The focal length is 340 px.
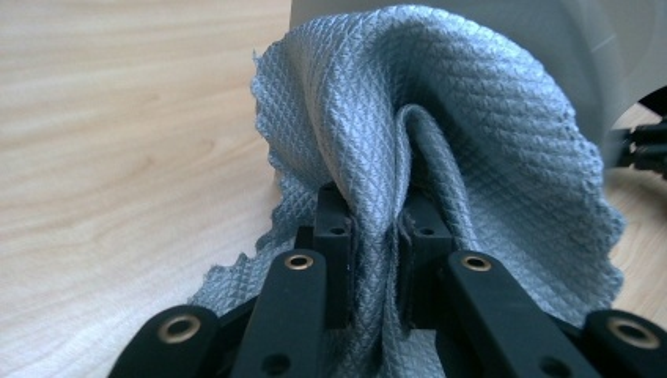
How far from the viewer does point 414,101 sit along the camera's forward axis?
9.4 centimetres

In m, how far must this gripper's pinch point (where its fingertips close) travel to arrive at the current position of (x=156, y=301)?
0.129

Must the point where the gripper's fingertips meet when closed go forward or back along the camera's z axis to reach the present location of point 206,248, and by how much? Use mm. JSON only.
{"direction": "forward", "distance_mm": 86}

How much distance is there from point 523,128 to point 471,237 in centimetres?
3.0

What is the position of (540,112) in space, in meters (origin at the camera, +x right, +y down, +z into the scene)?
(0.048, -0.017, 0.078)

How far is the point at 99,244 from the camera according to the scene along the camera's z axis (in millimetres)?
186

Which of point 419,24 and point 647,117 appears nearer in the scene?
point 419,24

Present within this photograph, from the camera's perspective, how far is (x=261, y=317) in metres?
0.056

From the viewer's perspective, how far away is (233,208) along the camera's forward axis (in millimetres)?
219

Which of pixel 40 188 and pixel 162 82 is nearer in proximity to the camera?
pixel 40 188

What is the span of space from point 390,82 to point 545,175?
0.044 m

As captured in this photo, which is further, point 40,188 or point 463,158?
point 40,188

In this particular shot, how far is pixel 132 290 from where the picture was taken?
0.575 ft

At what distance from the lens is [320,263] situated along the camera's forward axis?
71 mm

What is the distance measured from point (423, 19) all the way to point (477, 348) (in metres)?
0.070

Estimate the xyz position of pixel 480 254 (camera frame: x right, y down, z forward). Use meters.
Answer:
(0.032, 0.014, 0.073)

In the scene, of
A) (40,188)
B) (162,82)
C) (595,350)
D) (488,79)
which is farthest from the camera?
(162,82)

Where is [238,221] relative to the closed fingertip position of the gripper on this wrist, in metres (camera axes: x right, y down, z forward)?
(-0.069, 0.014, 0.101)

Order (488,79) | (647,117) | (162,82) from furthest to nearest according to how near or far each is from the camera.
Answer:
(647,117), (162,82), (488,79)

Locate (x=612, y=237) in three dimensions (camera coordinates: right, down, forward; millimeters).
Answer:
(65, 11, 78)

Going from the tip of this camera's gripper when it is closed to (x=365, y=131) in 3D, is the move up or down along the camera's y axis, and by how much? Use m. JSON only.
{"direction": "up", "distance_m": 0.021}

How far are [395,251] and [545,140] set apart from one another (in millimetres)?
43

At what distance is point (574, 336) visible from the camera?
60 millimetres

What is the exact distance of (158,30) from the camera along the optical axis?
0.320 metres

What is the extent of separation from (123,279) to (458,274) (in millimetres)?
177

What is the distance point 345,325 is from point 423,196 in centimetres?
4.0

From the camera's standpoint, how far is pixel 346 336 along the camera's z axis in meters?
0.083
